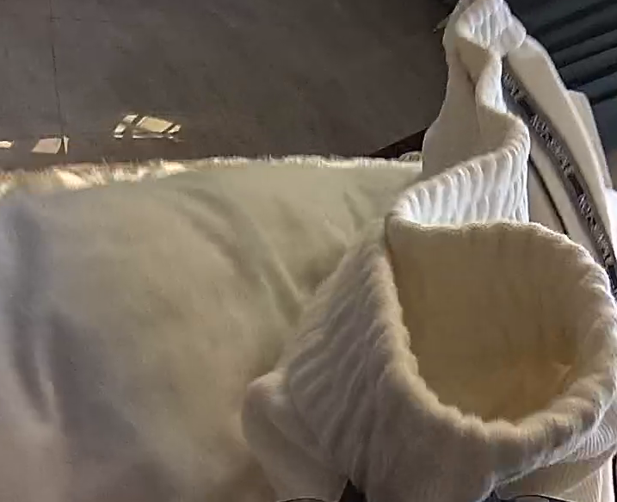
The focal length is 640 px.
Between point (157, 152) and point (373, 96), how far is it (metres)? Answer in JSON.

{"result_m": 0.60}

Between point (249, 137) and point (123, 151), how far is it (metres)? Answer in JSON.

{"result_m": 0.27}

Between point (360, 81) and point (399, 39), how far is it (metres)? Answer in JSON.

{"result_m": 0.26}

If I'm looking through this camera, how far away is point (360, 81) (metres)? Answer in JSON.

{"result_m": 1.43}

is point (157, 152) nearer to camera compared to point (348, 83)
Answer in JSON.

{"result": true}

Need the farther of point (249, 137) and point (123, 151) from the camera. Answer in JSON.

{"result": "point (249, 137)"}

